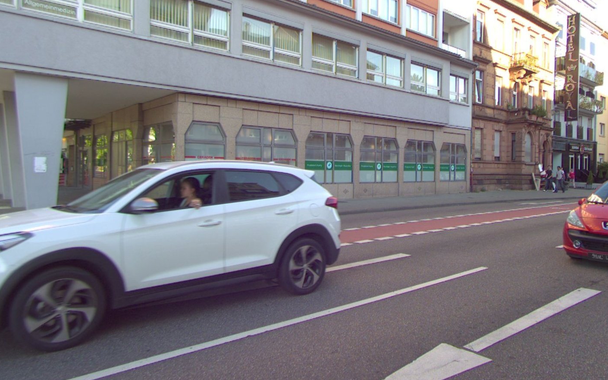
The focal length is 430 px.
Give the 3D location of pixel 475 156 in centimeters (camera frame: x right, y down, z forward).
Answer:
(1135, -213, 2753)

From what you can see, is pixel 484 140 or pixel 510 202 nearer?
pixel 510 202

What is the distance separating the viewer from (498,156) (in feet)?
98.6

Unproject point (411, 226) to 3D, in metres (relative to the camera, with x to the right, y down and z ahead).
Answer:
(2.95, 0.97, 11.64)

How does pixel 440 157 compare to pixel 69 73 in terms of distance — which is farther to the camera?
pixel 440 157

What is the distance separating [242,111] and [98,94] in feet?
17.3

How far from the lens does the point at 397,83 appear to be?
72.0 feet

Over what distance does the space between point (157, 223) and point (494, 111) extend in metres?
28.9

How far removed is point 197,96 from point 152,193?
1194 centimetres

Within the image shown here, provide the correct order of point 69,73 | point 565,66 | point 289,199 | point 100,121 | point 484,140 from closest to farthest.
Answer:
point 289,199, point 69,73, point 100,121, point 484,140, point 565,66

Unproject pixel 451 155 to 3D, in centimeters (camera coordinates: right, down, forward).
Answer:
(908, -202, 2576)

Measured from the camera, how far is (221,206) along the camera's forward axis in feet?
15.9

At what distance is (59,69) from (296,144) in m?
9.03

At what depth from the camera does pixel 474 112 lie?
26.9 m

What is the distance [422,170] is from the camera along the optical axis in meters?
24.0

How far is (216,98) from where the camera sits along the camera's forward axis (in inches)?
630

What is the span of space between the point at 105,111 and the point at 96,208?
19.1 m

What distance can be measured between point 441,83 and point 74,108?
19.2m

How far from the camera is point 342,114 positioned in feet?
65.3

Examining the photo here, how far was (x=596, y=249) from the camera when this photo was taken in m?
6.54

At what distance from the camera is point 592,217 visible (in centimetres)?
695

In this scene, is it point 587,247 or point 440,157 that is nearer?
point 587,247

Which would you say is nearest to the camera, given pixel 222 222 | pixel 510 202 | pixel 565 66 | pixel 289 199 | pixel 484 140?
pixel 222 222
